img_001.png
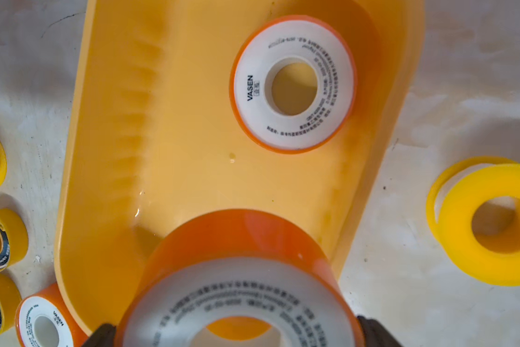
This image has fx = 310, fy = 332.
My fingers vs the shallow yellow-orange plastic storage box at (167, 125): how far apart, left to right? 54 millimetres to the left
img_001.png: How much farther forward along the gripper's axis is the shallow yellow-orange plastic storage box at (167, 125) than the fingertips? 158 millimetres
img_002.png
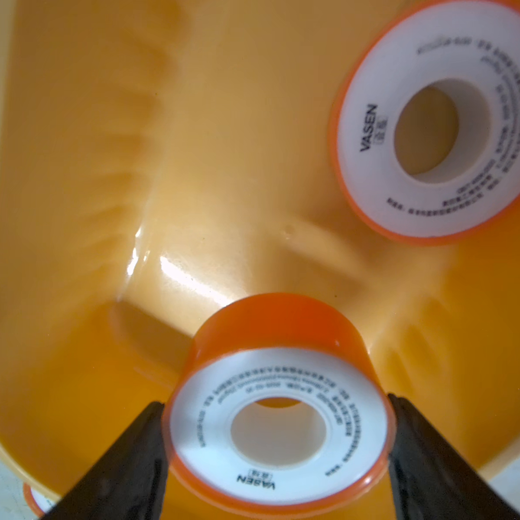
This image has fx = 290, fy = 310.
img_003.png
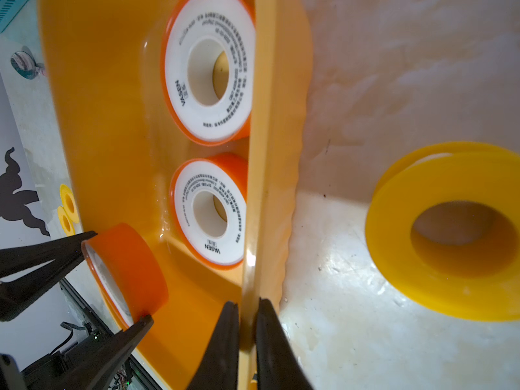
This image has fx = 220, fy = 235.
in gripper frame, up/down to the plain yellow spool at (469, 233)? 32 millimetres up
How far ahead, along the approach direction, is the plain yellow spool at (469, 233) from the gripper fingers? 12 millimetres
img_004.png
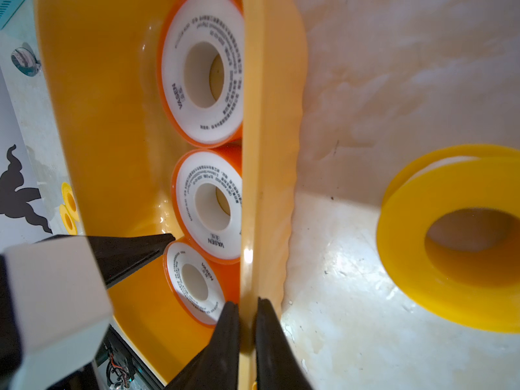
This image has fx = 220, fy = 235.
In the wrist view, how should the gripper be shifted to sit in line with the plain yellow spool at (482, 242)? 94 millimetres to the right and 30 millimetres up
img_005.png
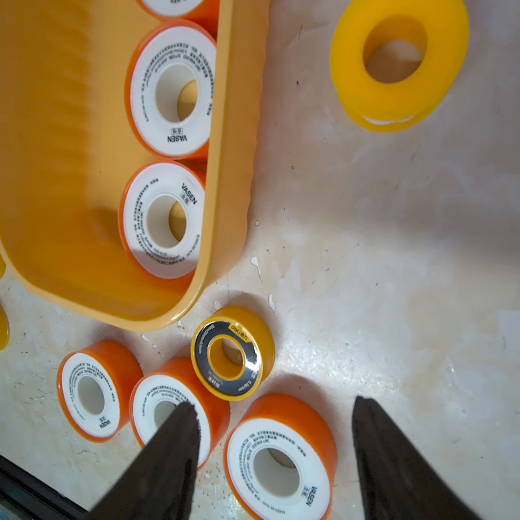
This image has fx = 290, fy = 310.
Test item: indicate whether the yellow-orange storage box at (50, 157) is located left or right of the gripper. Left
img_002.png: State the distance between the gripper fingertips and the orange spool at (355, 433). 25 millimetres
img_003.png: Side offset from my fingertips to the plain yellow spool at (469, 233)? 92 millimetres to the right
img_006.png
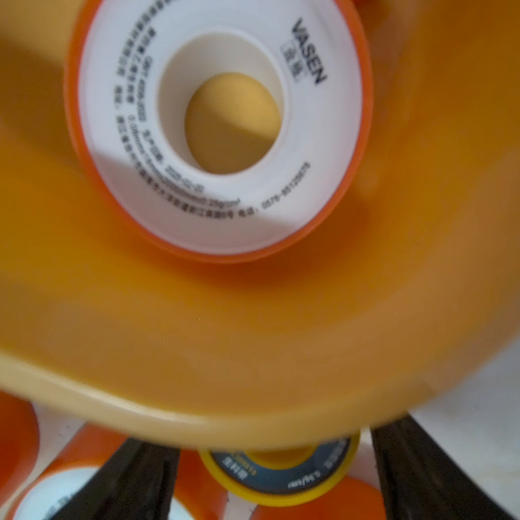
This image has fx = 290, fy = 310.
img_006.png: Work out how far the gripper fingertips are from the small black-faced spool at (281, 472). 19 millimetres
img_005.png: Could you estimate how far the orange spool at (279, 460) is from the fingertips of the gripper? 124 millimetres
